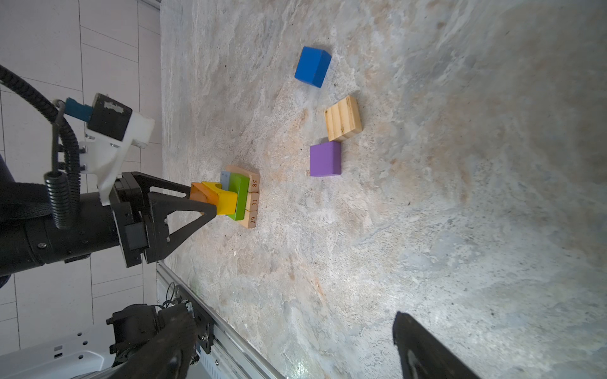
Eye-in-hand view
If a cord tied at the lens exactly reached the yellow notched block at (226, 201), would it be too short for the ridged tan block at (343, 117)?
no
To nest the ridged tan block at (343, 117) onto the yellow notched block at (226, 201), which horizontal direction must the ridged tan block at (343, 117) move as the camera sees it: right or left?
left
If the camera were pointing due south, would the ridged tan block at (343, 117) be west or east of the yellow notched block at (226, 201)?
west
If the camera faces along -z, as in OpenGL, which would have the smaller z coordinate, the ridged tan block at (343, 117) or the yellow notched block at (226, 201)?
the yellow notched block
